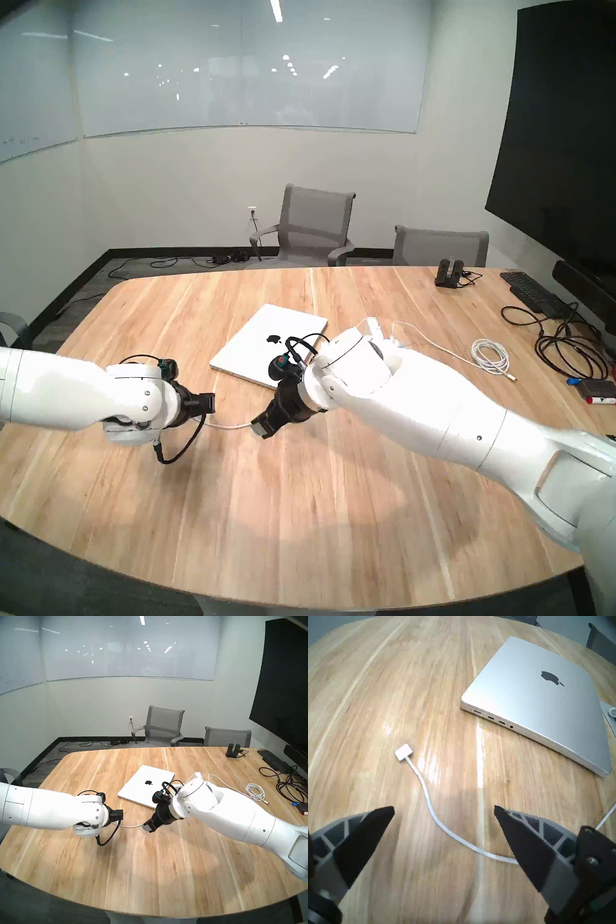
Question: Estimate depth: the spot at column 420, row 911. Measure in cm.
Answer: 10.2 cm.

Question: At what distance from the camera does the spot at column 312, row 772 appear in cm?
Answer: 13.6 cm.

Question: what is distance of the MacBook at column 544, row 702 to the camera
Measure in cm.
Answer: 21.0 cm.

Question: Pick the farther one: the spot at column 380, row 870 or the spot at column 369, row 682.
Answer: The spot at column 369, row 682.

